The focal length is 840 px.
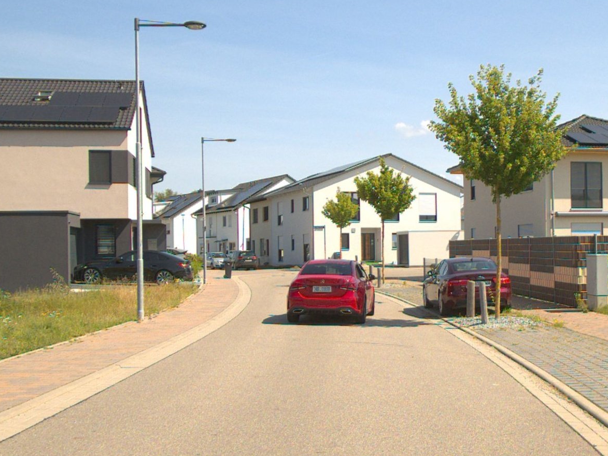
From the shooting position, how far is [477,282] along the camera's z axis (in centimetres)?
2062

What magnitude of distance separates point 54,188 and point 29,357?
25.2 meters

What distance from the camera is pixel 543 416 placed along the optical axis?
26.0 feet

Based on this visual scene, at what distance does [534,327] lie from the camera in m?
16.7

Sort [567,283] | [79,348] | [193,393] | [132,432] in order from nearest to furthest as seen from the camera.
[132,432]
[193,393]
[79,348]
[567,283]

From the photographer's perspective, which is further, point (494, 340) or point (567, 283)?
point (567, 283)

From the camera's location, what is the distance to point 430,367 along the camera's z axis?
11.5 m

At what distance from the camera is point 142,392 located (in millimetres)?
9431

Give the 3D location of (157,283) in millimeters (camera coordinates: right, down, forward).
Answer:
(-5207, 1901, 30571)

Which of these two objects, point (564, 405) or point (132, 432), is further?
point (564, 405)

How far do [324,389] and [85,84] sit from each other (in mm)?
34534

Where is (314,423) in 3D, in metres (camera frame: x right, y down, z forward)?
(0.10, 1.72, 7.73)

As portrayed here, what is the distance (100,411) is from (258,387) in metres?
2.24

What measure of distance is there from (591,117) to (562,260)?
76.8 ft

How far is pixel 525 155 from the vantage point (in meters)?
18.2

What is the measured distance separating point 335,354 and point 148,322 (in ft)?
23.4

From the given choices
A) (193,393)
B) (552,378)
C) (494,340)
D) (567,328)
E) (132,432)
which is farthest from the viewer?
(567,328)

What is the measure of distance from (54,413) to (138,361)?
390 cm

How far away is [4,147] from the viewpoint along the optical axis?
36.4m

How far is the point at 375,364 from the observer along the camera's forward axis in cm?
1190

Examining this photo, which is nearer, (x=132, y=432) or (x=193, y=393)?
(x=132, y=432)

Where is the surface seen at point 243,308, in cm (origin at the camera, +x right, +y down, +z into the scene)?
(-170, 218, 2414)

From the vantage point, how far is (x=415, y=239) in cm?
6144
